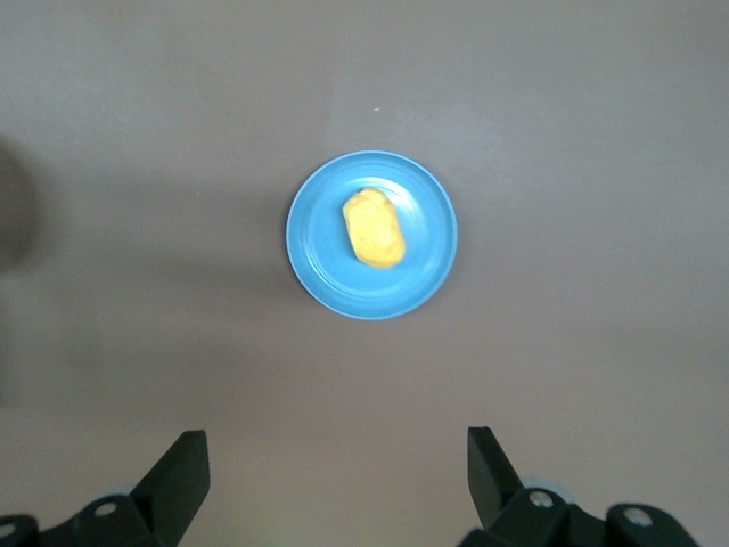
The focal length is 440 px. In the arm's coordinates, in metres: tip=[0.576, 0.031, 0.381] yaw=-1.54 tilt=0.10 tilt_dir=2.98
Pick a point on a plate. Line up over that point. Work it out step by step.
Plate: pixel (427, 268)
Spot straight below the gripper: (360, 261)
Error right in the picture ≈ 0.080 m
Error up in the picture ≈ -0.013 m
Picture right, in the arm's axes = (cos(yaw), sin(yaw)) = (cos(-1.54), sin(-1.54)) = (0.031, -1.000)
Picture up, in the arm's axes = (-sin(yaw), cos(yaw)) = (1.000, 0.031)
Move = error right × picture right + error up × picture up = 0.080 × (0.031, -1.000) + (-0.013) × (1.000, 0.031) = (-0.011, -0.080) m
Goal = tip + move = (0.576, 0.031) + (-0.011, -0.080) = (0.565, -0.049) m
Length of the move = √((-0.011)² + (-0.080)²) = 0.081 m
Lined up already (within 0.02 m)? 0.081 ≥ 0.02, so no
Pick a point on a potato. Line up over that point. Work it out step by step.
Potato: pixel (375, 228)
Spot straight below the gripper: (360, 261)
Error right in the picture ≈ 0.017 m
Error up in the picture ≈ 0.039 m
Picture right, in the arm's axes = (cos(yaw), sin(yaw)) = (cos(-1.54), sin(-1.54)) = (0.031, -1.000)
Picture up, in the arm's axes = (-sin(yaw), cos(yaw)) = (1.000, 0.031)
Move = error right × picture right + error up × picture up = 0.017 × (0.031, -1.000) + 0.039 × (1.000, 0.031) = (0.040, -0.016) m
Goal = tip + move = (0.576, 0.031) + (0.040, -0.016) = (0.616, 0.015) m
Length of the move = √(0.040² + (-0.016)²) = 0.043 m
Lined up already (within 0.02 m)? 0.043 ≥ 0.02, so no
